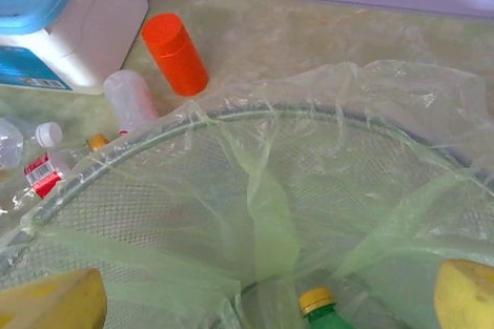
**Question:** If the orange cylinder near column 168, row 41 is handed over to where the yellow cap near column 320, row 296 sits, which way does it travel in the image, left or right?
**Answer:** right

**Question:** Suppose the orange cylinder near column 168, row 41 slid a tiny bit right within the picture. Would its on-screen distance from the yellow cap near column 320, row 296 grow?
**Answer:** no

